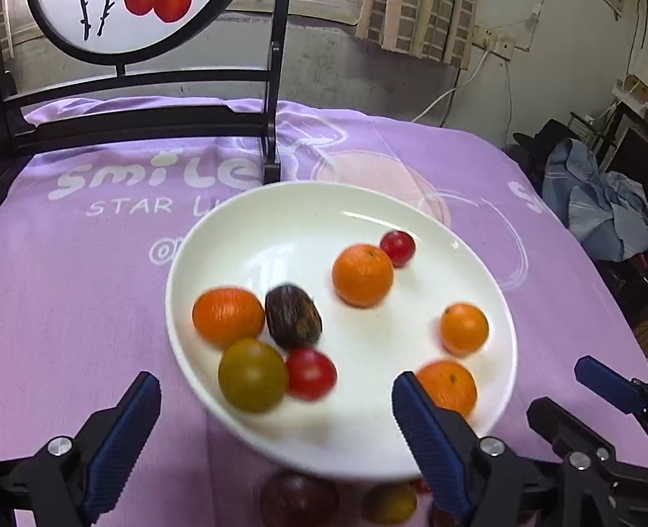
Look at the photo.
> Say how far the purple cloth at (x=19, y=322) is from the white plate at (x=336, y=211).
28.9cm
> Find which of the white plate at (x=336, y=211) and the purple cloth at (x=19, y=322) lies farther from the camera.
The white plate
> I'm trying to tell which is farther from the camera, the spot at (x=219, y=454) or the spot at (x=464, y=167).
The spot at (x=464, y=167)
> At what distance from the camera does the spot at (x=397, y=278) appear?
28.7cm
> Q: distance between the spot at (x=464, y=167) and the spot at (x=283, y=260)?
34.0cm
> The spot at (x=9, y=425) is how far from the camera?
12.8cm
